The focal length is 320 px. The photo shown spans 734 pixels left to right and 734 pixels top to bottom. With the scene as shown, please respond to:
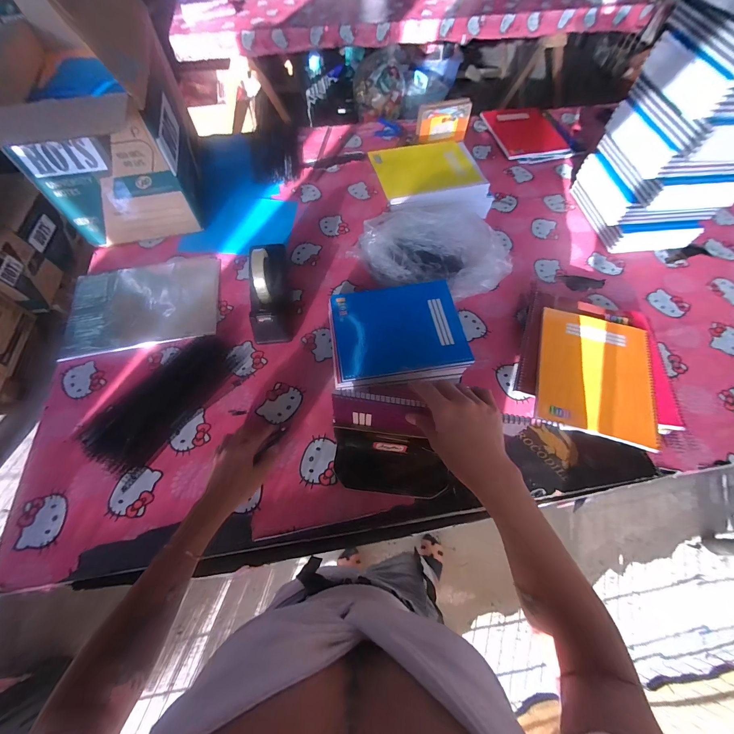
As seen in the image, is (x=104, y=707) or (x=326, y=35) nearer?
(x=104, y=707)

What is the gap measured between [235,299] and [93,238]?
1.342ft

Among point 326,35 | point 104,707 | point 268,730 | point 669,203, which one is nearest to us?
point 268,730

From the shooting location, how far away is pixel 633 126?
2.335ft

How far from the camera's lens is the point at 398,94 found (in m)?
2.002

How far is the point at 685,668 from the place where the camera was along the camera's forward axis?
1117mm

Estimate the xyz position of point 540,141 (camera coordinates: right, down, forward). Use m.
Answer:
(0.573, -0.747, 1.059)

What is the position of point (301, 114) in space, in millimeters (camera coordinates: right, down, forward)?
(-458, -1775, 2248)

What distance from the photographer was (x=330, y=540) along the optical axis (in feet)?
1.820

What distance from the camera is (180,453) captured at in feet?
1.880

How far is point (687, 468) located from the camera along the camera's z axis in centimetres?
57.3

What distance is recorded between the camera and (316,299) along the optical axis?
744 mm

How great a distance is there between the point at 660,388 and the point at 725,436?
163 millimetres

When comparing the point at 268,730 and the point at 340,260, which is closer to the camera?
the point at 268,730

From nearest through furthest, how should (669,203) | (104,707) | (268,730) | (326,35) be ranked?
1. (268,730)
2. (104,707)
3. (669,203)
4. (326,35)

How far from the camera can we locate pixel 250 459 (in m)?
0.503

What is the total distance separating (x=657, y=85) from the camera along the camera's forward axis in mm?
647

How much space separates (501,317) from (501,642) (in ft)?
4.002

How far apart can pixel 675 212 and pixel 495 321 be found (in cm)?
55.0

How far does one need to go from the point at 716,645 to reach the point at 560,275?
1.618 metres

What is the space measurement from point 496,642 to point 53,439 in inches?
58.83

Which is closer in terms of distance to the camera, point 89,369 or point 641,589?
point 89,369

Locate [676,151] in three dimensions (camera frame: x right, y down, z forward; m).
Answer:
(0.615, -0.428, 0.636)
